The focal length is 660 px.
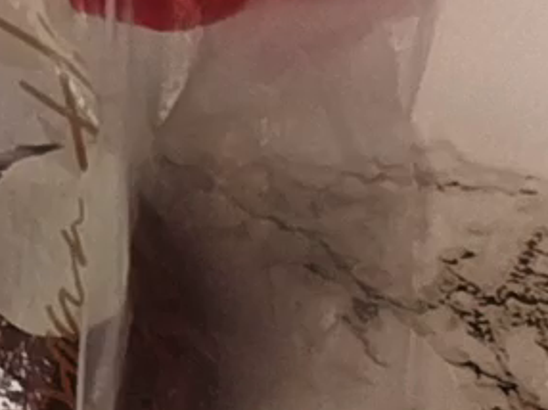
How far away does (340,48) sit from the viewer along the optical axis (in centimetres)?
13.3

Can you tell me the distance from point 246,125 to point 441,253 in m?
0.05

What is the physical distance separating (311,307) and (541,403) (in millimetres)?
50

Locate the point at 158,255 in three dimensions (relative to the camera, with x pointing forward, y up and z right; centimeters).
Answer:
(15.8, -1.2, -2.8)

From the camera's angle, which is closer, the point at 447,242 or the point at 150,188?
the point at 447,242

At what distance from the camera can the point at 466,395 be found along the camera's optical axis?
113 mm

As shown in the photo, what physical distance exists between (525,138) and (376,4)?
0.04m

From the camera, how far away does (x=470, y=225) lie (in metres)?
0.12

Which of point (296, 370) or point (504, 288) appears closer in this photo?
point (504, 288)

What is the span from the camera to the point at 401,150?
4.90 inches

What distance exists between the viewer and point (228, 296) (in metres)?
0.14

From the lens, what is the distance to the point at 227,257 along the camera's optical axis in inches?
5.76

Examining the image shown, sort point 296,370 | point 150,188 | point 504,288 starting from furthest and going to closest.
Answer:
point 150,188 → point 296,370 → point 504,288

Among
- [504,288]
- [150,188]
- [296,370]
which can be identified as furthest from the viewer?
[150,188]

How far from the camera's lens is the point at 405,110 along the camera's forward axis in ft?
0.41

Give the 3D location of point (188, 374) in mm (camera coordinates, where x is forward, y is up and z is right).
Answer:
(149, -39, -19)

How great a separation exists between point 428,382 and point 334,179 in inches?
1.73

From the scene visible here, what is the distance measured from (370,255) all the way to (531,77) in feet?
0.15

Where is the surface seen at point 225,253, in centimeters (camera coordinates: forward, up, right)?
(14.7, -1.1, -1.1)

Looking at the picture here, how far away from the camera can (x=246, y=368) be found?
0.463 feet

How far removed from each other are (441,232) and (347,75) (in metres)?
0.04

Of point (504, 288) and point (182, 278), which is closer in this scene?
point (504, 288)

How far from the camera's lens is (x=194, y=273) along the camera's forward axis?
151mm
